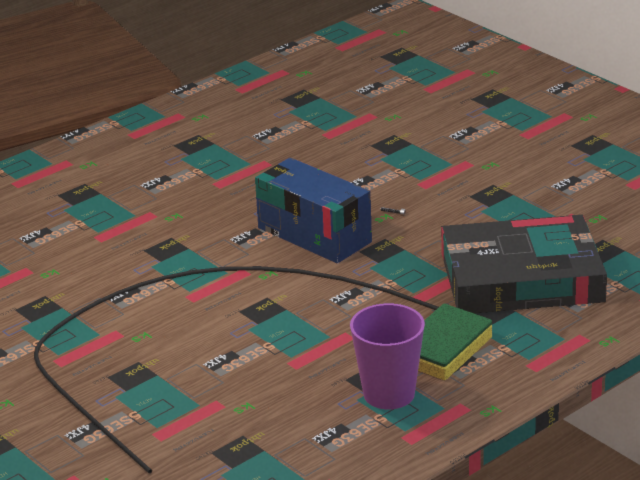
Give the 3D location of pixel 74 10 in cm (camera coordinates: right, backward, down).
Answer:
(-44.1, -347.5, -41.2)

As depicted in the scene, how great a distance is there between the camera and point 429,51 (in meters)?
2.87

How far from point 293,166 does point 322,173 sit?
42 millimetres

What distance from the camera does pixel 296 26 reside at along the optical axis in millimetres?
4448

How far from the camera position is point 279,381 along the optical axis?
217.8 centimetres

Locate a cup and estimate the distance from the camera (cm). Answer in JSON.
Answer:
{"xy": [388, 353], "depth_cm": 207.2}

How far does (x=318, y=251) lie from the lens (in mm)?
2396

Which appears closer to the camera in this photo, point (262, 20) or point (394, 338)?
point (394, 338)

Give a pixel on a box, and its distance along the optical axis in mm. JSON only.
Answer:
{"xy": [523, 264], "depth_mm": 2289}

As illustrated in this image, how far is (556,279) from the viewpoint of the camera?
2.26 meters

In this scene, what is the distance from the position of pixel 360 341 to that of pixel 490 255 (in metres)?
0.29

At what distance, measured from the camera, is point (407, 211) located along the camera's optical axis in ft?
8.14

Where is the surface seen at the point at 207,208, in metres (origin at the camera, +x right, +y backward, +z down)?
(-0.146, -2.508, -0.041)

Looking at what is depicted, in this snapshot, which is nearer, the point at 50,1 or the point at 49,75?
the point at 49,75

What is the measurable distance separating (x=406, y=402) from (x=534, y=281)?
24.3cm

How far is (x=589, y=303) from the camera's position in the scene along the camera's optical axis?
2.28 m

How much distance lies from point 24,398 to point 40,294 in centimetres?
21.3

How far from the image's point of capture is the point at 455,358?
2.17 metres

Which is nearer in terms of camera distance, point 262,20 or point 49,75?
point 49,75
